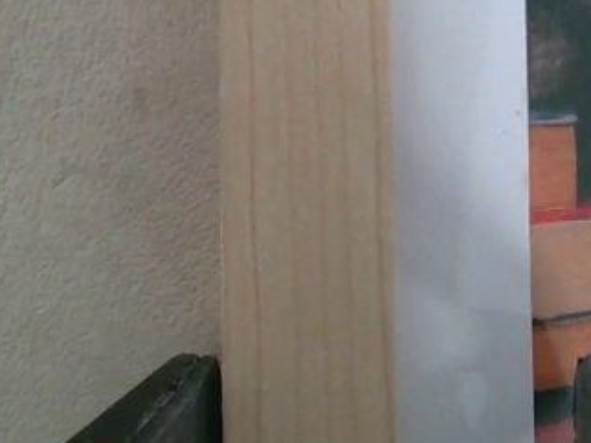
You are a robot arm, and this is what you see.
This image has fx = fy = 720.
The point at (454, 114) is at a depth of 0.10 m.
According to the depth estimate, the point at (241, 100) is 0.08 m from the camera.
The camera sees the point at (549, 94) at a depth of 0.10 m.
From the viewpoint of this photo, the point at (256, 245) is 0.08 m away.
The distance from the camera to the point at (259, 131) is 0.08 m.
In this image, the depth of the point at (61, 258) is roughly 0.10 m.
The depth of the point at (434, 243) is 0.10 m.
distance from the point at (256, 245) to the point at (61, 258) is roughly 0.03 m
